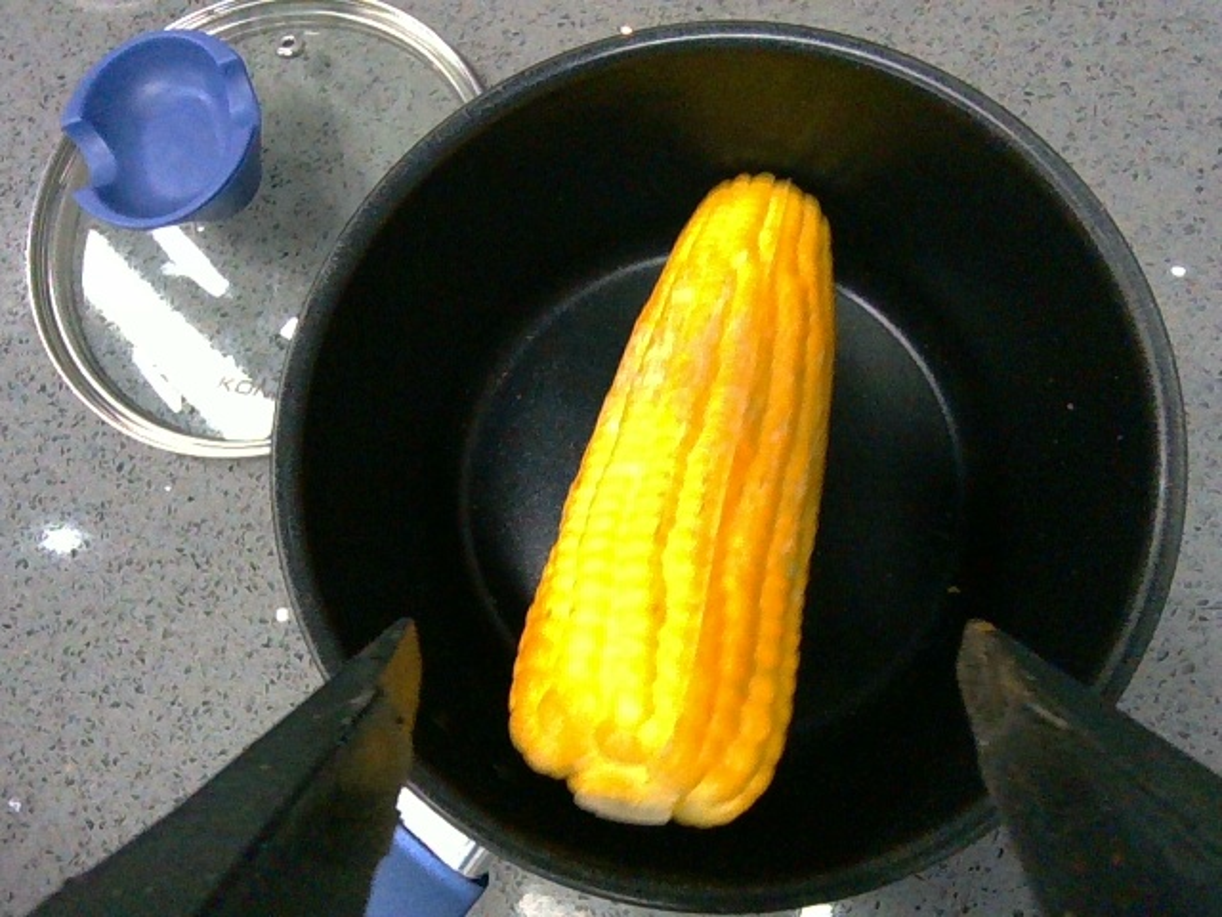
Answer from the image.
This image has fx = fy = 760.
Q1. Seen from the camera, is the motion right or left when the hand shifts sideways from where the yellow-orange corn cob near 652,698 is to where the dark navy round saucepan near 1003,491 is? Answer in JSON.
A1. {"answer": "right"}

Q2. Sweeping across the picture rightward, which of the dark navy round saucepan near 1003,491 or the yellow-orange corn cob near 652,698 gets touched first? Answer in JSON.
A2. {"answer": "the yellow-orange corn cob"}

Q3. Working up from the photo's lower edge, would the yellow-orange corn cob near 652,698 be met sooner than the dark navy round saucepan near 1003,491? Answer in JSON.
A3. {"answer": "yes"}

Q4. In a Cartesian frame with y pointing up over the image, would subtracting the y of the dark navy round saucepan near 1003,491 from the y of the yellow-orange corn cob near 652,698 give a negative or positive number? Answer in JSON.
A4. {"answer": "negative"}

